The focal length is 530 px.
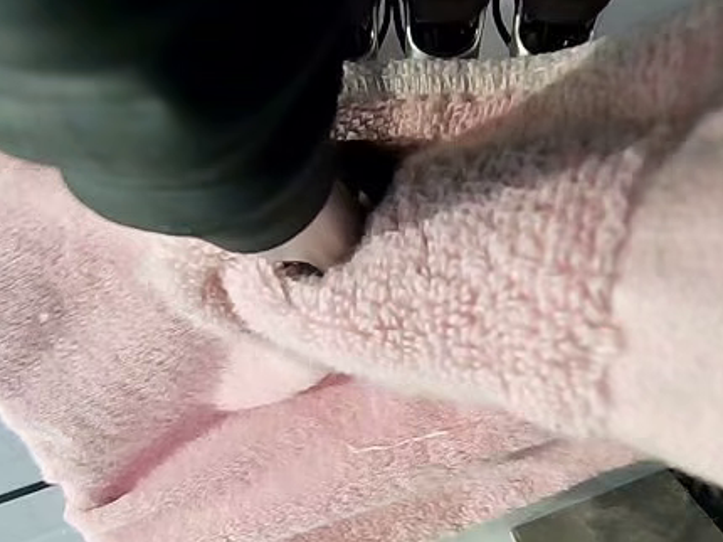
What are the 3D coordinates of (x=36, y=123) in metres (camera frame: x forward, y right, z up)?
(0.057, -0.034, 0.015)

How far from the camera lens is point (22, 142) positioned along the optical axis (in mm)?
60

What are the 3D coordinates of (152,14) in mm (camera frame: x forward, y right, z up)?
(49, -19, 23)

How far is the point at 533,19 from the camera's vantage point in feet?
0.321

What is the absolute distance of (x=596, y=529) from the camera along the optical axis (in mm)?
433

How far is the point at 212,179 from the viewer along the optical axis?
7.2 cm

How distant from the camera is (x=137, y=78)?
5.4 centimetres

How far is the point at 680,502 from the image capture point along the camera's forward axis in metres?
0.432

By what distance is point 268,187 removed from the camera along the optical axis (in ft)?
0.266

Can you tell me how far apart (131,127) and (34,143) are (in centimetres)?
1.1

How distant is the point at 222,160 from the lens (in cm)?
6.9

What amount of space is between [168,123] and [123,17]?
0.53 inches

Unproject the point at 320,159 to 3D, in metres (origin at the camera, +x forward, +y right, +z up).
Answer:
(0.089, -0.007, 0.019)

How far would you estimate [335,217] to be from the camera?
88mm

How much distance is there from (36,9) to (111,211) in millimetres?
35
